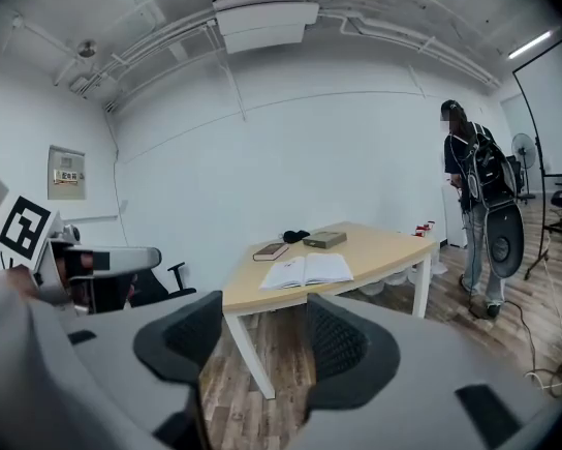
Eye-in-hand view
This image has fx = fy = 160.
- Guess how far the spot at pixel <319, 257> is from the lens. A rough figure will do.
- 0.8 m.
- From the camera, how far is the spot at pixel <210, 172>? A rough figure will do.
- 1.4 m.
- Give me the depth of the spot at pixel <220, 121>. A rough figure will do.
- 1.4 m.
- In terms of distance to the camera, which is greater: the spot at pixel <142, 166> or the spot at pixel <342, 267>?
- The spot at pixel <142, 166>.
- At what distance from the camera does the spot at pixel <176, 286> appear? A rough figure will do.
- 1.5 m.
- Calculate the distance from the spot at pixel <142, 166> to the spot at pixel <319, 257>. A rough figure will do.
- 2.1 m.
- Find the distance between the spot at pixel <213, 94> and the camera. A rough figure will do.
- 1.3 m.
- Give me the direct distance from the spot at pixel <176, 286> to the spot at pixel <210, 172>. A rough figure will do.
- 1.3 m.
